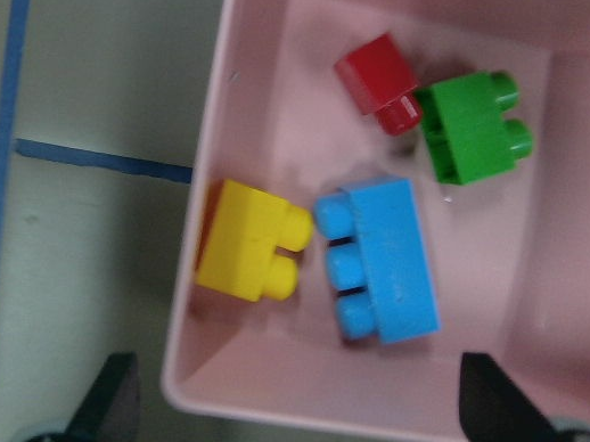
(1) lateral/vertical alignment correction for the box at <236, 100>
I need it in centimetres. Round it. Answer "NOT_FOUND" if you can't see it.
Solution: 3 cm to the left / 8 cm up.
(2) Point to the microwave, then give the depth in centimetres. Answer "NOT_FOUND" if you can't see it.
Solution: NOT_FOUND
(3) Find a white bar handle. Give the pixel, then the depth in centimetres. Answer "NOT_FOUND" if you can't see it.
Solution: NOT_FOUND
